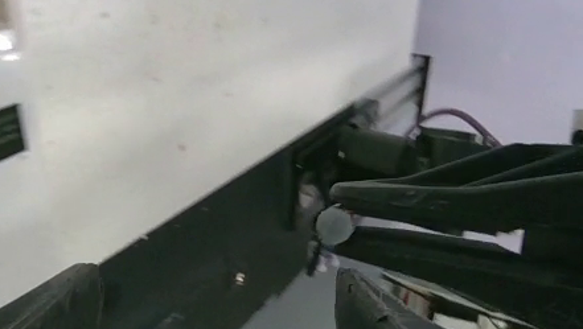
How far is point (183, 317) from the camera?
343 millimetres

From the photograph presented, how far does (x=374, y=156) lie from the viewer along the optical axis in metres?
0.50

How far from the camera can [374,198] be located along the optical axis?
17.3cm

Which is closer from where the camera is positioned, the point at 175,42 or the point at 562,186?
the point at 562,186

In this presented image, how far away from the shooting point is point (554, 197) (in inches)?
6.15

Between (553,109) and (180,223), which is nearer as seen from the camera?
(180,223)

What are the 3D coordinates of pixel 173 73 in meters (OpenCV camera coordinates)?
(-0.060, -0.045, 0.287)

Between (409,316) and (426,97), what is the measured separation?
729mm

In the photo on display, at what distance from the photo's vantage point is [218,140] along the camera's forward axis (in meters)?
0.34

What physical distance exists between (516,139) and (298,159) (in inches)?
16.66

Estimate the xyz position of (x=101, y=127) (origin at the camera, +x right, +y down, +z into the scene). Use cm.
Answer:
(-8.4, -1.6, 24.6)

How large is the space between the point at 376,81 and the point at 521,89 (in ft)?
0.79

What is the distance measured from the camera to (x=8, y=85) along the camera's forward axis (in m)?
0.18

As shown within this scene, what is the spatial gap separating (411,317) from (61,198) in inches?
6.87

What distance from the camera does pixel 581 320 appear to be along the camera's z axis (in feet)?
0.50

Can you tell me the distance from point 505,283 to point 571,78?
630mm

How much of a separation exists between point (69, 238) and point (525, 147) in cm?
18.5

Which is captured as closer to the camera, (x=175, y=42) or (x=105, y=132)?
(x=105, y=132)

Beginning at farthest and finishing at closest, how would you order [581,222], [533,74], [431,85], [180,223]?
1. [431,85]
2. [533,74]
3. [180,223]
4. [581,222]

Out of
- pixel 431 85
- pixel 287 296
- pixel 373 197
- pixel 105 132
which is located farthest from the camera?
pixel 431 85

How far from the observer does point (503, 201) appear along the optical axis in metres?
0.16

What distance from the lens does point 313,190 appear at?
48.6 cm

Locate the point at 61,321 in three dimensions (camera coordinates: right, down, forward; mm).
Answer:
(-46, 31, 109)
